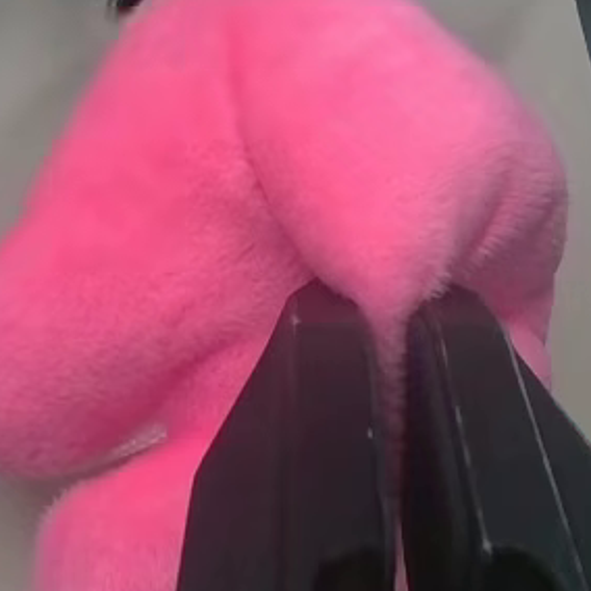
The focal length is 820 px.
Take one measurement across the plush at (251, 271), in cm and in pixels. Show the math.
True size ≈ 8.6 cm
Opposite edges: (16, 476), (487, 66)
Apparent size = √((487 - 16)² + (476 - 66)²) = 624 px
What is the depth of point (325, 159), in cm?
9.1
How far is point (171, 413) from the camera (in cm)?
10.8
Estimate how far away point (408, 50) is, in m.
0.097
